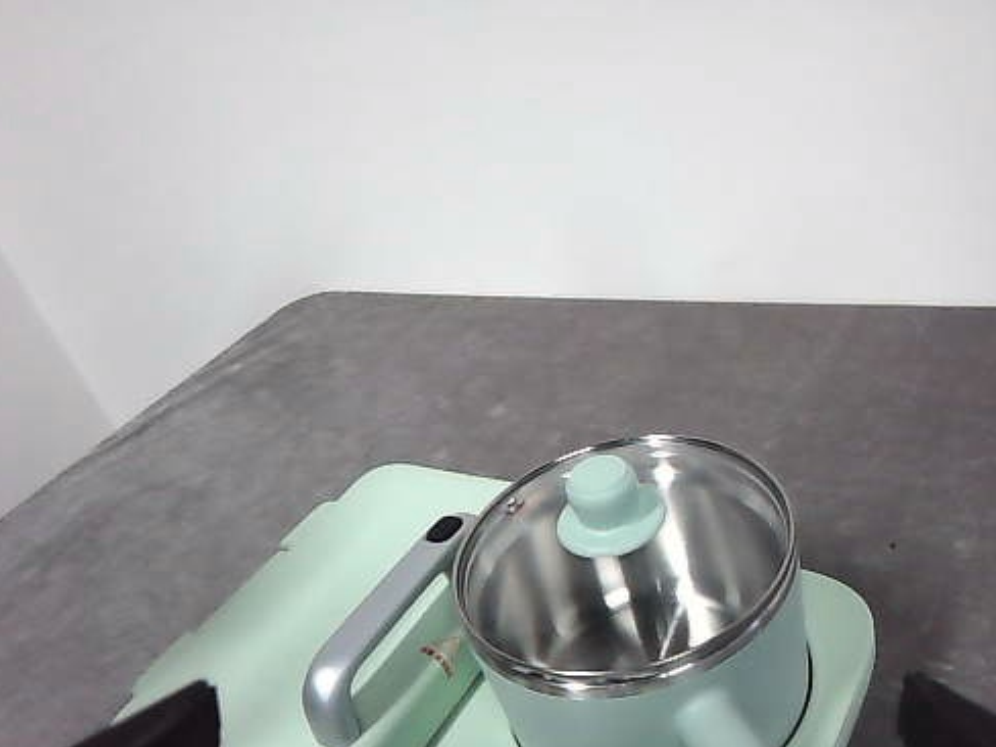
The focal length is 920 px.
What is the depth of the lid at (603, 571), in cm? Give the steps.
Physical span ≈ 15.0 cm
Edge pixels: (464, 618), (788, 510)
Apparent span = √((788 - 464)² + (618 - 510)²) = 342 px
Depth = focal length · physical span / apparent span = 920 · 15.0 / 342 = 40.4 cm
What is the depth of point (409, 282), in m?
1.060
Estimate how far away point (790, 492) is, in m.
0.633
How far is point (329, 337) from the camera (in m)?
1.024
